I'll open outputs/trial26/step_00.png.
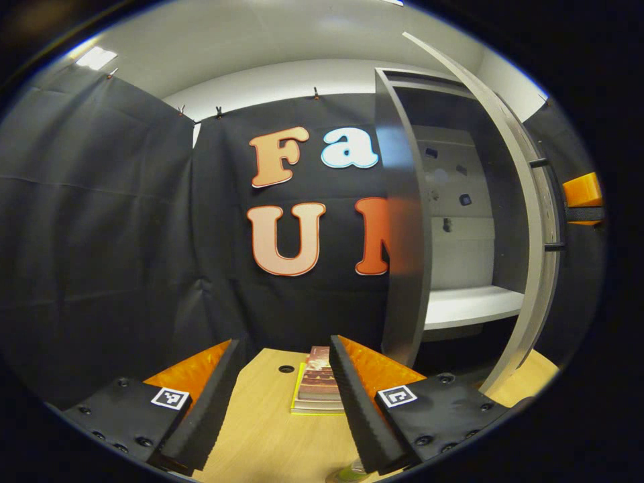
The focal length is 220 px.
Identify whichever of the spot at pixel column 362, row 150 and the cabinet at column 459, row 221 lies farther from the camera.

The spot at pixel column 362, row 150

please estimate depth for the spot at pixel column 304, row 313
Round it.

Approximately 82 centimetres

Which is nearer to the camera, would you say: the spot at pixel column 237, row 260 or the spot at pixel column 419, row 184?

The spot at pixel column 419, row 184

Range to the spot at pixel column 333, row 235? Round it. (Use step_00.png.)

Approximately 82 centimetres

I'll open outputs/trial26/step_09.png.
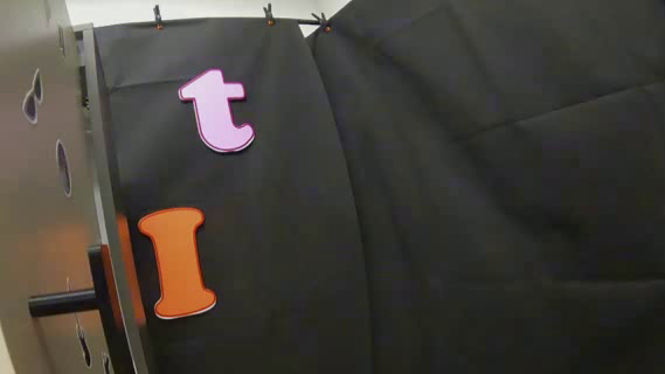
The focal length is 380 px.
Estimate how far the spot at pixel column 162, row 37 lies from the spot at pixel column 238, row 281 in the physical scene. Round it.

Approximately 65 centimetres

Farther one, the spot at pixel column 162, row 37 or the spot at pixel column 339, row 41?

The spot at pixel column 339, row 41

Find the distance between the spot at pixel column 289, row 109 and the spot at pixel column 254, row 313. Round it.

Approximately 53 centimetres

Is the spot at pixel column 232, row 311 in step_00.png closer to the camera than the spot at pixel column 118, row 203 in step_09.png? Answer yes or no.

No

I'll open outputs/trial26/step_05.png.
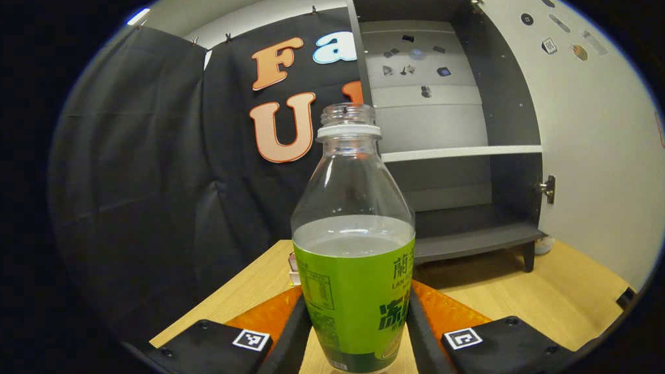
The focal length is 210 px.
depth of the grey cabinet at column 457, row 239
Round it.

Approximately 34 centimetres

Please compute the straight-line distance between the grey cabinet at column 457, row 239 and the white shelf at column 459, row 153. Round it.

Approximately 19 centimetres

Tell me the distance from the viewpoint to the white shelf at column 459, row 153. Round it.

Approximately 28 centimetres

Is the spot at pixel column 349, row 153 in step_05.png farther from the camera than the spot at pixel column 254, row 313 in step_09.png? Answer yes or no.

No

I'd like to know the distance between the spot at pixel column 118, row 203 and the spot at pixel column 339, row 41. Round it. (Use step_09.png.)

Approximately 83 centimetres

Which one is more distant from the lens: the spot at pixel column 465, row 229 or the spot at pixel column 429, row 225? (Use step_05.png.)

The spot at pixel column 429, row 225

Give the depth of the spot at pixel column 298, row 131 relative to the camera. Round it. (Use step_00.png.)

Approximately 86 centimetres

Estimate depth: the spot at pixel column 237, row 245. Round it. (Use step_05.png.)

Approximately 94 centimetres

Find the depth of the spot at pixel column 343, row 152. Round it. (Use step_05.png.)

Approximately 10 centimetres

